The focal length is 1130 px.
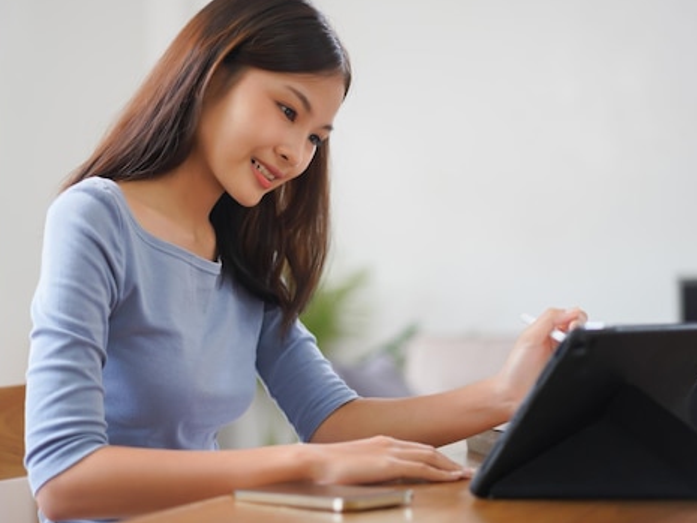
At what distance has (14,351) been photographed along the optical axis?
460 cm

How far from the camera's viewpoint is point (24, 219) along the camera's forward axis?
468 cm

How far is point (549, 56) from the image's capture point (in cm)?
475

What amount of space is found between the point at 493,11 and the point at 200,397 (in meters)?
3.77

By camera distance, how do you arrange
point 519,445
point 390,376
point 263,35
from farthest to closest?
point 390,376 > point 263,35 > point 519,445

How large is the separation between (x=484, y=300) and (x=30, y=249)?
76.5 inches

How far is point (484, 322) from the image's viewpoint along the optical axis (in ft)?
16.0

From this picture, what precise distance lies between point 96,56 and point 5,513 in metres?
2.07

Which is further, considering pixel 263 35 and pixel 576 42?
pixel 576 42

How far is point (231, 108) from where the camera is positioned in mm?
1450

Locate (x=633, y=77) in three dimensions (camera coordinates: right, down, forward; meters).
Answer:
(1.15, -0.75, 4.59)

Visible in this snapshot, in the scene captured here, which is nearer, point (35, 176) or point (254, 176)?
point (254, 176)

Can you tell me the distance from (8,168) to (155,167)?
3330 millimetres

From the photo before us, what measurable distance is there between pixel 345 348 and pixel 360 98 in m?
1.16

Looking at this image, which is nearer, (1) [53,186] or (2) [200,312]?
(2) [200,312]

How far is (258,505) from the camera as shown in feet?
3.02

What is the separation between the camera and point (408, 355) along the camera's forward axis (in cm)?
454

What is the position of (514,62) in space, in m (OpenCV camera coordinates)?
(0.71, -0.85, 4.83)

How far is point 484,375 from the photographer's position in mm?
3921

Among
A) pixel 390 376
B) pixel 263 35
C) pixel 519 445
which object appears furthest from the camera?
pixel 390 376

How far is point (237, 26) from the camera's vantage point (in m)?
1.43

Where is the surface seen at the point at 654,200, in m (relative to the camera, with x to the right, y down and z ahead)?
(1.22, -0.25, 4.54)

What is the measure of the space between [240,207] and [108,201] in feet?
1.13
